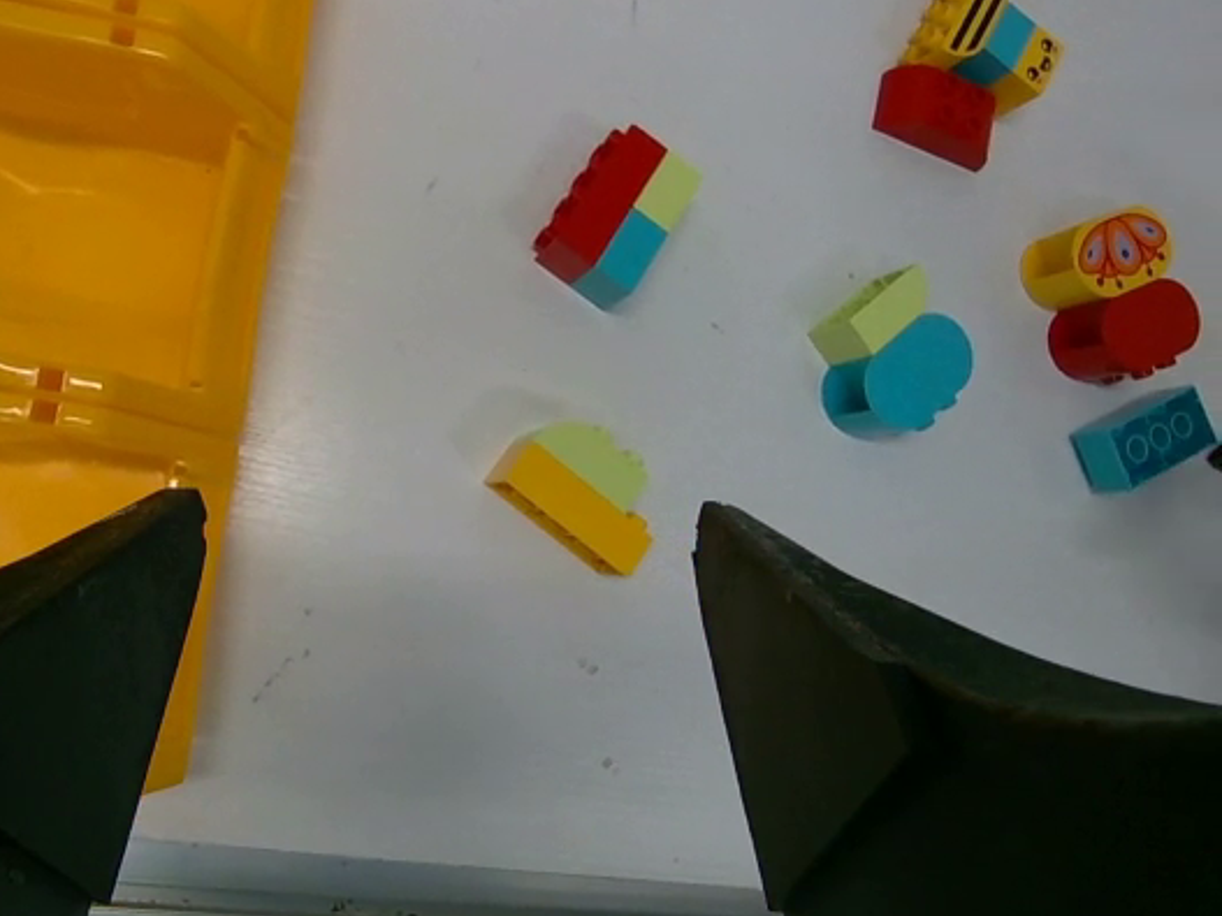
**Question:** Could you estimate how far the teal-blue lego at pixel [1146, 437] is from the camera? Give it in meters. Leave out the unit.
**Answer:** 0.442

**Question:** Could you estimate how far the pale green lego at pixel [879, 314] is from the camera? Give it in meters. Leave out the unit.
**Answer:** 0.400

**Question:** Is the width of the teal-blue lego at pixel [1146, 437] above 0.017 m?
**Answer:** yes

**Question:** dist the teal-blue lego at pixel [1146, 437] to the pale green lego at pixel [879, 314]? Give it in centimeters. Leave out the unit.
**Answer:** 16.6

